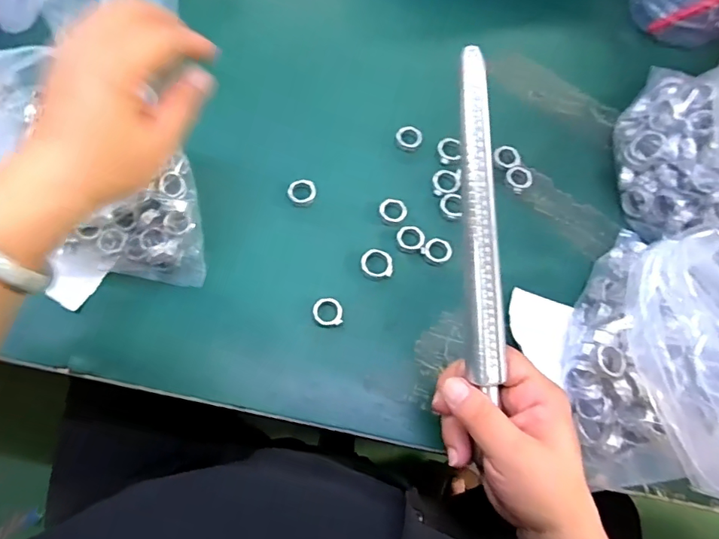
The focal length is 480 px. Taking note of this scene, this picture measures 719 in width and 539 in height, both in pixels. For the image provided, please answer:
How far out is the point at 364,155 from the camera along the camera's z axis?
40.7 centimetres

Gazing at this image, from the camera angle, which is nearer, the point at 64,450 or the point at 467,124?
the point at 467,124

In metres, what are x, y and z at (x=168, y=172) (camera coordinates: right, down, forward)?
(-0.152, -0.077, 0.367)

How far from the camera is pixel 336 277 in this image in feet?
1.20

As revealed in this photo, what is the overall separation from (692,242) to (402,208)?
190mm

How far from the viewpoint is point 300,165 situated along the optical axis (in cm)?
39.8

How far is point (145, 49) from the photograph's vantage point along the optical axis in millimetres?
232

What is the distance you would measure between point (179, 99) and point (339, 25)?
0.26m

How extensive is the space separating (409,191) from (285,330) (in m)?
0.15

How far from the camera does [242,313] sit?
34.9 centimetres

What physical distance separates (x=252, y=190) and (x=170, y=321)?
0.398 feet

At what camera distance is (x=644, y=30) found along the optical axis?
1.613ft

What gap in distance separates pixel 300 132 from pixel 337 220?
0.09 meters

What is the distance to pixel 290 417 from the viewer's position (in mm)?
333

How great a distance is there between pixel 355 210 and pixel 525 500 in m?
0.23

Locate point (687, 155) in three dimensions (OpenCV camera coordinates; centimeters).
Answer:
(24.5, -8.6, 38.2)

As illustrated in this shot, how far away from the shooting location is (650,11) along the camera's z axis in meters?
0.49

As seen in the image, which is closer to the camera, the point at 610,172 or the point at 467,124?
the point at 467,124

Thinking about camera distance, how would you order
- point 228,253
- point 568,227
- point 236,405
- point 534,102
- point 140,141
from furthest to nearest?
1. point 534,102
2. point 568,227
3. point 228,253
4. point 236,405
5. point 140,141

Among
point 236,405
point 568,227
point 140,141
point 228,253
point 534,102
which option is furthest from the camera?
point 534,102

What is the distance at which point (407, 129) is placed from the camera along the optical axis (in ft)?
1.38

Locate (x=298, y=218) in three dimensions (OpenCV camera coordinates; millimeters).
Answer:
(-50, -40, 382)

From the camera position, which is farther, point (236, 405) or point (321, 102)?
point (321, 102)
